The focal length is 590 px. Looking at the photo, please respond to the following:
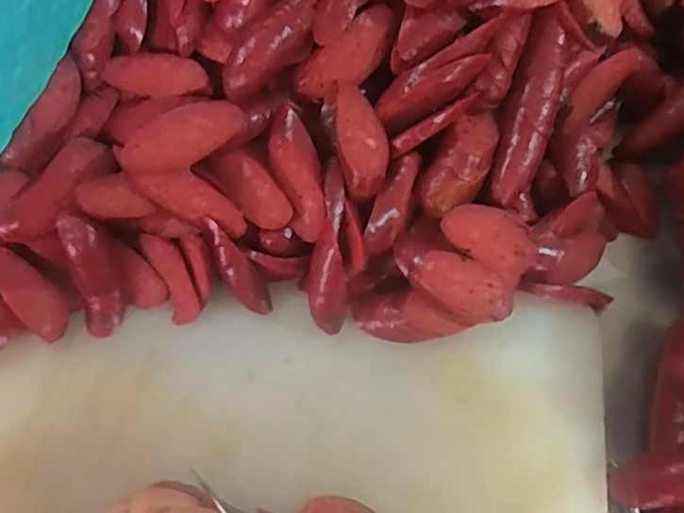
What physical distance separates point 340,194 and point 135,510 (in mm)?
226

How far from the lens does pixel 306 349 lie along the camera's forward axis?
41.4cm

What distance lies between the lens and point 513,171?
0.41 meters

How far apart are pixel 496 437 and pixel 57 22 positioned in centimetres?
38.5

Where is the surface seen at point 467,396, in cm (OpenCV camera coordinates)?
(8.3, 9.3, 39.3)

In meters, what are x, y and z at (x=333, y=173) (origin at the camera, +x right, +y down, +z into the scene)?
(-0.006, -0.057, 0.409)

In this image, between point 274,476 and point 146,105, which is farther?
point 146,105

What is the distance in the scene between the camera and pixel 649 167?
533mm

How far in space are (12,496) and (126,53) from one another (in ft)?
0.99

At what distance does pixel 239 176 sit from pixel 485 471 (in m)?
0.25

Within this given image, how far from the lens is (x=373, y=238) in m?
0.40

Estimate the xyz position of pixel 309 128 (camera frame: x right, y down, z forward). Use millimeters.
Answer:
(-22, -89, 413)

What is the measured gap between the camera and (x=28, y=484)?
0.37 meters

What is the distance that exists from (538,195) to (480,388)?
17.1 centimetres

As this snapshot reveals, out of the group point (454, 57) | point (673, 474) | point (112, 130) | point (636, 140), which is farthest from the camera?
point (636, 140)

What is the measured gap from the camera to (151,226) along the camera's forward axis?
0.42 metres

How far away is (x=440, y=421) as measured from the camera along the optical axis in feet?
1.27

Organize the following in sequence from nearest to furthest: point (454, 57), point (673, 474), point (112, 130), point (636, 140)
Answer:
point (673, 474) < point (454, 57) < point (112, 130) < point (636, 140)

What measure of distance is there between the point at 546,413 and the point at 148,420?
26.1cm

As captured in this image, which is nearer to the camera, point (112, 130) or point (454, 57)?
point (454, 57)

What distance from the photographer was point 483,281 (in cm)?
40.9

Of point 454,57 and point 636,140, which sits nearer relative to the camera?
point 454,57

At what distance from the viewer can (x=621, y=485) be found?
37.3cm
